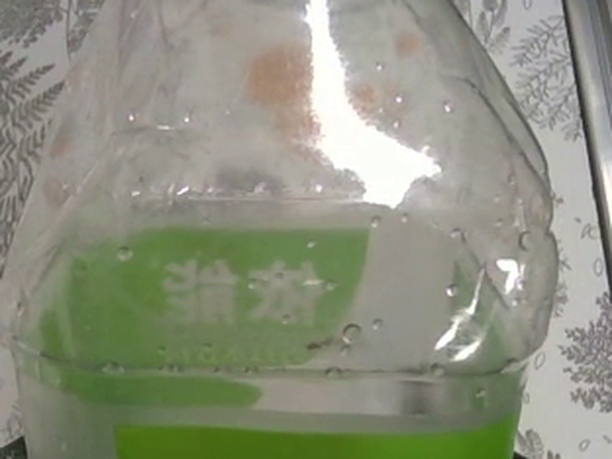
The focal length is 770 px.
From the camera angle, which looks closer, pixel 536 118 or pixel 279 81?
pixel 279 81

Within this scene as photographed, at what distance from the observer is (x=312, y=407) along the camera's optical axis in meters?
0.066

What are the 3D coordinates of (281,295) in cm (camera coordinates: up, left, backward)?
(-0.6, 0.2, -6.7)

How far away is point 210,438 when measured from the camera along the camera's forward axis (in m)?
0.066

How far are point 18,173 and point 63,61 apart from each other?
0.074 metres

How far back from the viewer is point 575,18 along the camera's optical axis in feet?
1.333

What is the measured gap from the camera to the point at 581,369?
1.107 ft

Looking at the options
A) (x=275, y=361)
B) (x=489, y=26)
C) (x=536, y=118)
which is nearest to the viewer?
(x=275, y=361)

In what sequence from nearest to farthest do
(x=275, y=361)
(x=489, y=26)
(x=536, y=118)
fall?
(x=275, y=361)
(x=536, y=118)
(x=489, y=26)

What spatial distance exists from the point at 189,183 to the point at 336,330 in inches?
0.76

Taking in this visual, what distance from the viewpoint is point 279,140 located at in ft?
0.238

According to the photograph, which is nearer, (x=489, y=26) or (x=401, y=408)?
(x=401, y=408)

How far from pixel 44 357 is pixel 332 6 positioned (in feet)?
0.146

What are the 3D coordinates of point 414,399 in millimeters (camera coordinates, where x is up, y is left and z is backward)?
(-15, -10, -67)

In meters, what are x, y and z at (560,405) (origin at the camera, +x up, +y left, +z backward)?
(-0.076, -0.110, -0.333)

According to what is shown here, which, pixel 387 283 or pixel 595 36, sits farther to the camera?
pixel 595 36

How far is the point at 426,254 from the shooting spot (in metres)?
0.070

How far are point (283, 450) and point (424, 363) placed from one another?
0.015 m

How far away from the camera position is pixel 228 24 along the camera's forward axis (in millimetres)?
78

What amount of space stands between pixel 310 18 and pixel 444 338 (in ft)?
0.110

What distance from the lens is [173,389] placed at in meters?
0.066

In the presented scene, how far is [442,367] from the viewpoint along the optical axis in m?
0.069
